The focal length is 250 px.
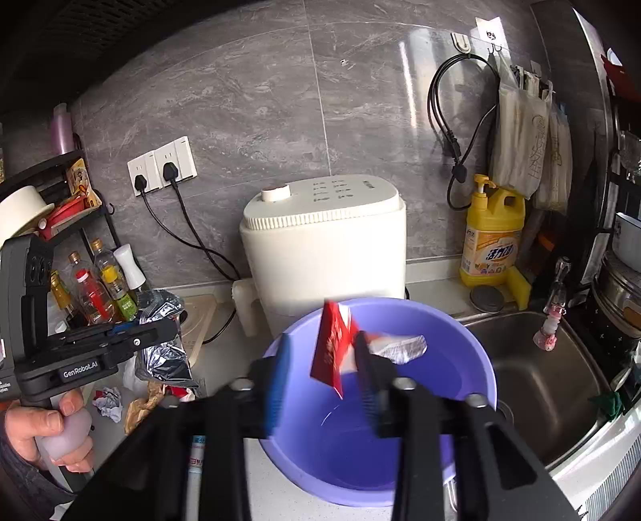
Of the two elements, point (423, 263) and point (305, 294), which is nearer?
point (305, 294)

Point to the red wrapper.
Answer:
[332, 352]

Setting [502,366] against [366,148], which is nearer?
[366,148]

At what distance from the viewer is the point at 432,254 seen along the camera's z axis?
1.638 feet

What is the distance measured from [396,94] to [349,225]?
308 millimetres

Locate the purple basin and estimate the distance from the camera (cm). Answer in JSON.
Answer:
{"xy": [460, 360], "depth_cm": 18.8}

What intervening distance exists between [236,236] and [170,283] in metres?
0.243

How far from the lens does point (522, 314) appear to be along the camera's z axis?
0.376m

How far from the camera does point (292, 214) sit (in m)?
0.228

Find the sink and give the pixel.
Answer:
(541, 380)

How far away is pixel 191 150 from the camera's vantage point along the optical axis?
38.3 centimetres

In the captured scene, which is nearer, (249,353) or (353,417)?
(353,417)

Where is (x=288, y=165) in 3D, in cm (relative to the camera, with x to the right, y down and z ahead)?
(-5.7, -19.7, 41.0)

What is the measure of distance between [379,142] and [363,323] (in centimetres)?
32.2

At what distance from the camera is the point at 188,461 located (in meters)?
0.052

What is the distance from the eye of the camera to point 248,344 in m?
0.434

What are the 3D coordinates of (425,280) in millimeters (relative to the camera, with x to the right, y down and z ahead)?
(234, 13, 516)

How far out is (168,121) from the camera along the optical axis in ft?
1.128

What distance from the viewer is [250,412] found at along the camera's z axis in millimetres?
69

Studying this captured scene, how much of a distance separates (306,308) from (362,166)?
28.5 centimetres
